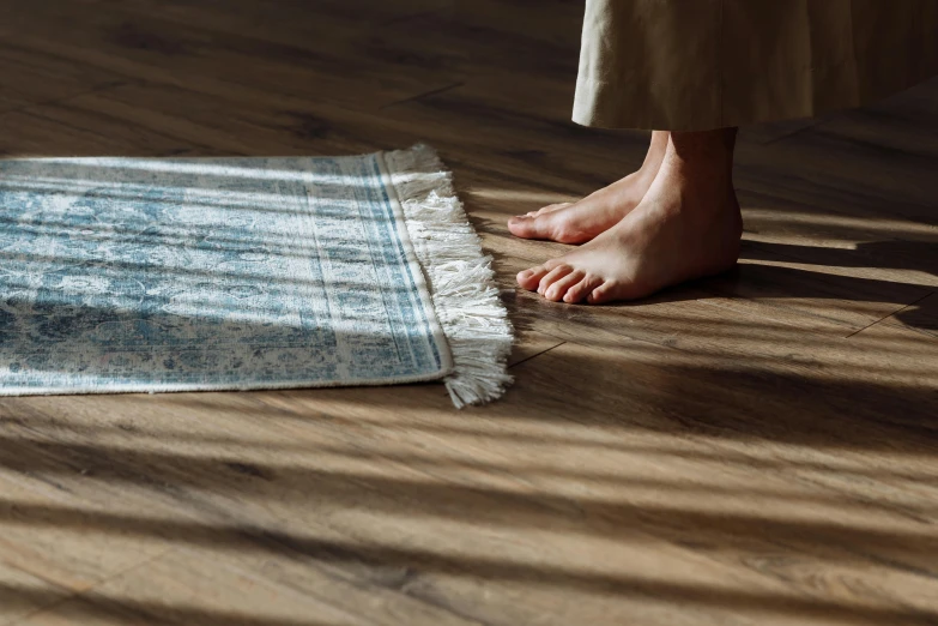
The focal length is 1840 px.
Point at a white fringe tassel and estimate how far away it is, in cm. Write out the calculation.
Position in the image: (454, 275)
Edges: (413, 148), (492, 399)
Apparent size = √((492 - 413)² + (399 - 148)²) = 263 px
Physical size ≈ 26.0 cm
Depth = focal length · physical size / apparent size = 1840 · 26.0 / 263 = 181.9 cm
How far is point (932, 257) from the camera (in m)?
1.91
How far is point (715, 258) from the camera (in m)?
1.82
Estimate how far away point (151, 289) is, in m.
1.77
